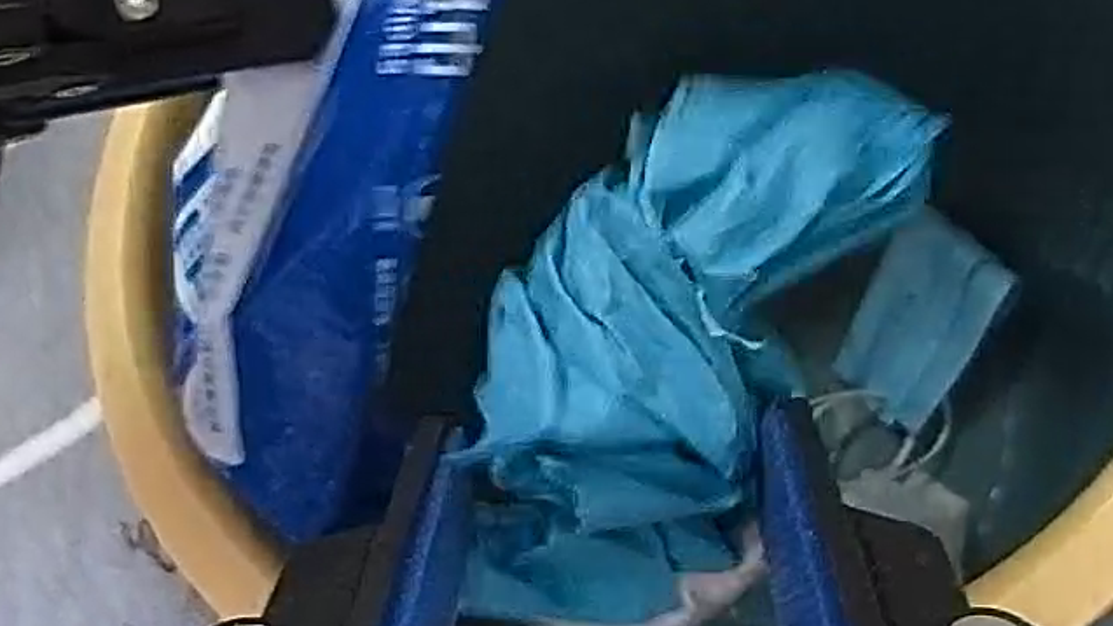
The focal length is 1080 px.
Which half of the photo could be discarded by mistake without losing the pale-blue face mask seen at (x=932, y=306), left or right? left
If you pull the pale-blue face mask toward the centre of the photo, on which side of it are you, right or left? left
